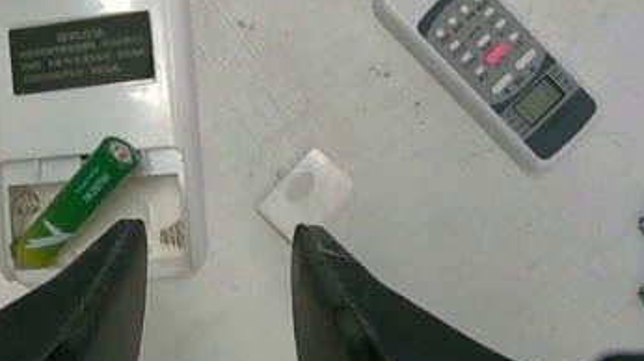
If someone denied that the green battery near (112, 160) is nearer the camera than the remote control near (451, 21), would they be right or wrong?
Answer: wrong
If the gripper ignored the item closer to the image's bottom edge, which of the remote control or the green battery near (112, 160) would it pick?
Answer: the remote control
A vertical partition drawn in the image halfway between the green battery near (112, 160) and the remote control splits the picture in two. Which part holds the green battery near (112, 160): right or left?
Answer: left
If a sideways scanning beam hits the remote control after the green battery near (112, 160), is it travelling toward the left or right?
Answer: right
Flicking between left and right images of a stereo camera here, which would appear to jump less: the green battery near (112, 160) or the remote control?
Answer: the remote control
